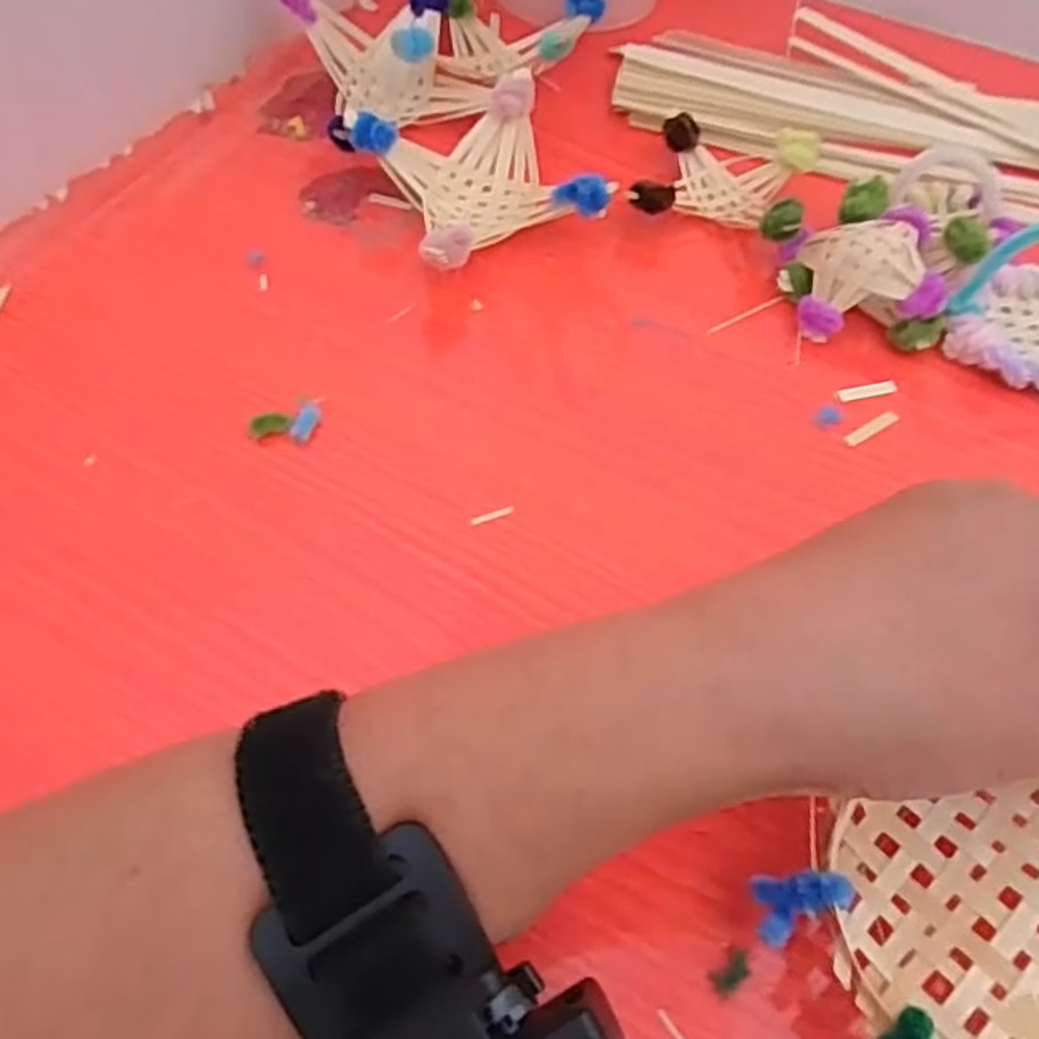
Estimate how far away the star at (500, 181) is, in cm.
37.9
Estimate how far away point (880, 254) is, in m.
0.349
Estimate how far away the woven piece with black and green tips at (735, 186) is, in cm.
39.3
